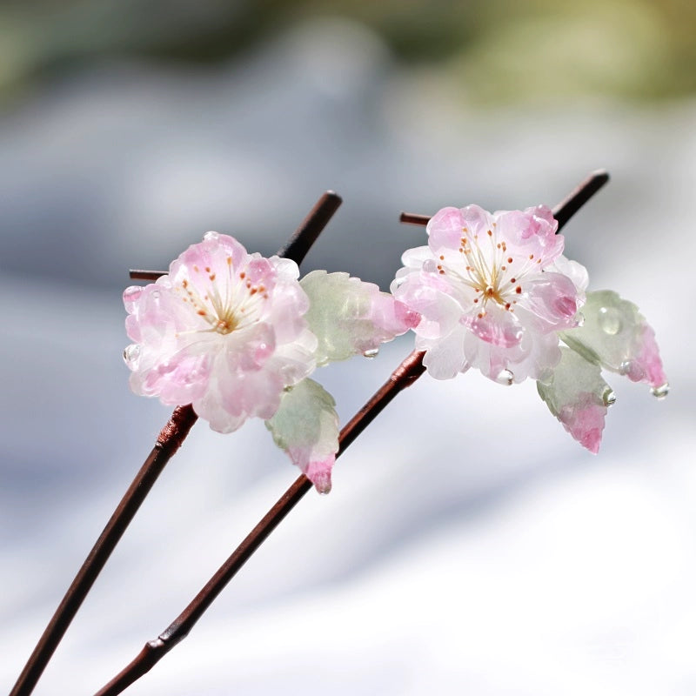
The estimated width of the green glass leaf at (351, 316) is 1.5 cm.
Measured across, the flower center at (488, 270) comes to 1.5 cm.
The camera is separated from the green glass leaf at (351, 316) by 25.4 cm.
Judging by eye, the floral hair ornament at (254, 342) is 24.5 cm from the camera.
The straight-line distance between the green glass leaf at (351, 316) and the flower center at (488, 270) is 2.8 cm.
